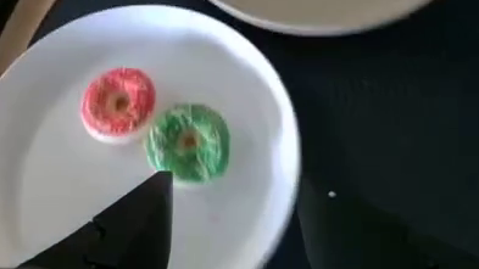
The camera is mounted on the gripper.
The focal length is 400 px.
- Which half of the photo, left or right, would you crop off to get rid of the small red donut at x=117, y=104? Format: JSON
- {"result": "left"}
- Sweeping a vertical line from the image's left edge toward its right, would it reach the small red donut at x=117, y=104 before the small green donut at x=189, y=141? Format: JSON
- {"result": "yes"}
